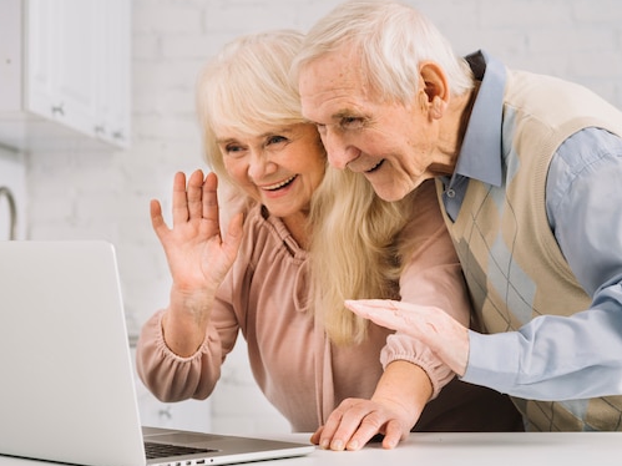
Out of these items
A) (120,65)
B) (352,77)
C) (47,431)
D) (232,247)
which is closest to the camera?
(47,431)

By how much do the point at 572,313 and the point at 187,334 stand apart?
25.3 inches

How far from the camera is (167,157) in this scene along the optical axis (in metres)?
3.79

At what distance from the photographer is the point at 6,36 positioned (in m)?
2.77

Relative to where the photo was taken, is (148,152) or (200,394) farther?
(148,152)

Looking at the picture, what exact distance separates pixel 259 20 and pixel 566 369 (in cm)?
266

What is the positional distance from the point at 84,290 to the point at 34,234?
2887 mm

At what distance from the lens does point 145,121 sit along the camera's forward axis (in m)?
3.80

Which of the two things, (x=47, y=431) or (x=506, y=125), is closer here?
(x=47, y=431)

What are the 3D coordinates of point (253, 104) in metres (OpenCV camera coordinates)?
(-0.10, -0.22, 1.73)

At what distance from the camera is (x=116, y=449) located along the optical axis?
109cm

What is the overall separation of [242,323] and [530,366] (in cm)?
79

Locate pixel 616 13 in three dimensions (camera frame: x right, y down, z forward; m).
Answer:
(1.07, -0.77, 3.61)

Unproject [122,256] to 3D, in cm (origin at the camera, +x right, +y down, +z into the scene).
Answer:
(-69, 8, 379)

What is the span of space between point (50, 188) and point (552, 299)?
8.86ft

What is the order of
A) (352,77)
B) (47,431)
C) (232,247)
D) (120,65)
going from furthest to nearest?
(120,65), (232,247), (352,77), (47,431)

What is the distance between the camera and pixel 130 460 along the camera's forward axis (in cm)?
108

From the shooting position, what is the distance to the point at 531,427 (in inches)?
70.3

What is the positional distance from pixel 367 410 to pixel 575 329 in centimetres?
29

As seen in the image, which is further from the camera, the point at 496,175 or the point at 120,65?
the point at 120,65

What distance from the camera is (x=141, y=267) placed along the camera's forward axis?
377 centimetres

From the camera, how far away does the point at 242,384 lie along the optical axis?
3.70 meters

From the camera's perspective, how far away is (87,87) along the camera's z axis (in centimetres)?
331
